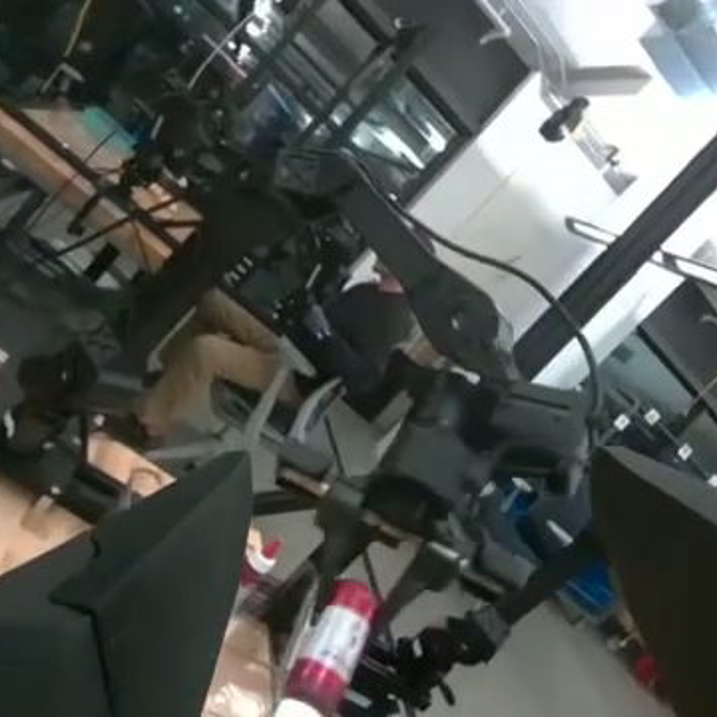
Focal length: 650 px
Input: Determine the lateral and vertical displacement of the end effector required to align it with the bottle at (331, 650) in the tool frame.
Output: left: 3.5 centimeters, down: 23.3 centimeters
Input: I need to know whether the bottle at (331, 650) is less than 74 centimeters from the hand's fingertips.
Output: yes
